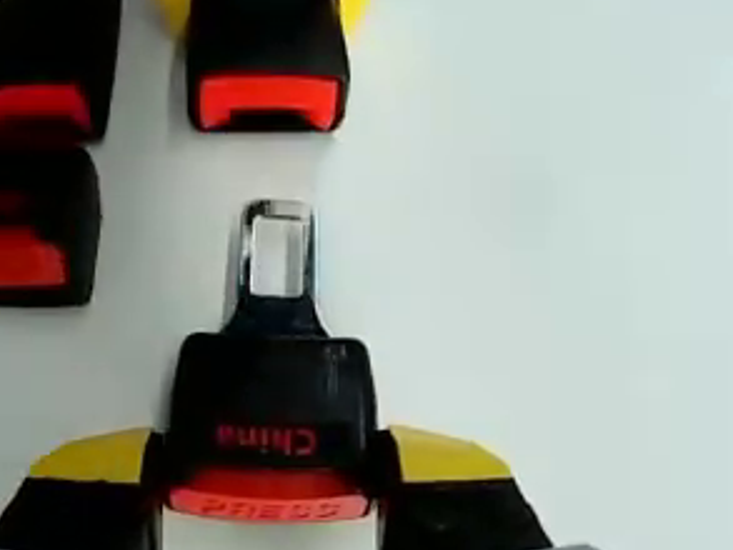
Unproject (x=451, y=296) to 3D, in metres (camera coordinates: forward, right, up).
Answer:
(0.167, 0.027, -0.007)

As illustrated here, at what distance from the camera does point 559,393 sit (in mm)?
165

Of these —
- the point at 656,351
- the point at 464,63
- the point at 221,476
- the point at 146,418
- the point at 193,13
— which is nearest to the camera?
the point at 221,476

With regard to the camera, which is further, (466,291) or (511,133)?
(511,133)

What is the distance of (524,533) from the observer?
0.08 metres

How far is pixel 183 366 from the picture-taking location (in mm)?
121

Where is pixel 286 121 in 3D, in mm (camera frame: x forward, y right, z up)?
(162, -25, 49)

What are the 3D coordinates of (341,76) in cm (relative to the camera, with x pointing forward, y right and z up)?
(15.4, -0.6, 6.0)

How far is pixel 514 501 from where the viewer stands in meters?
0.09

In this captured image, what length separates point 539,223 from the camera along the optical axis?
0.608 feet

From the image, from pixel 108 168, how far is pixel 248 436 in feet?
0.33

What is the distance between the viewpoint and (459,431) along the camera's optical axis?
0.500 ft

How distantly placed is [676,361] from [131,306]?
0.20m

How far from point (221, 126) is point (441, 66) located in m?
0.10

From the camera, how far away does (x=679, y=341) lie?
185mm

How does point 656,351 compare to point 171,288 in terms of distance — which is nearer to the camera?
point 171,288

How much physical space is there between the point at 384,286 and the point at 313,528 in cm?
7.4

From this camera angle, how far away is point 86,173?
0.13 metres

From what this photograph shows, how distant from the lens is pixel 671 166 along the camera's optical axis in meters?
0.22

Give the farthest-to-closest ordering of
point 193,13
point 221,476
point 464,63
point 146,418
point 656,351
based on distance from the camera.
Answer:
point 464,63, point 656,351, point 193,13, point 146,418, point 221,476

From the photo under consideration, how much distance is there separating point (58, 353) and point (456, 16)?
206 millimetres

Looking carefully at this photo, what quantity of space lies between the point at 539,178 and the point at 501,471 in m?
0.13
